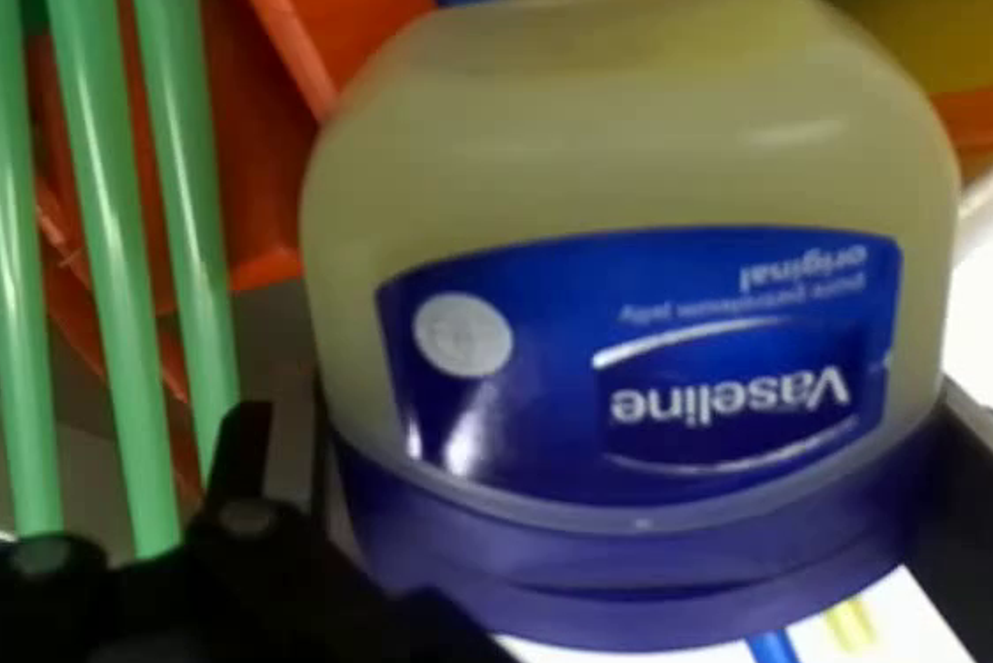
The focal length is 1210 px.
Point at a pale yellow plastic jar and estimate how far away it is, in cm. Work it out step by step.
Location: (628, 154)
Edge pixels: (315, 340), (948, 296)
Size in pixels = sqrt((948 - 315)^2 + (340 - 296)^2) = 635 px
Real size ≈ 6.9 cm
Depth = focal length * real size / size in pixels = 1210 * 6.9 / 635 = 13.1 cm
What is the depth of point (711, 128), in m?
0.12
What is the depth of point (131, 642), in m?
0.11
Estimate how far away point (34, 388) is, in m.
0.17
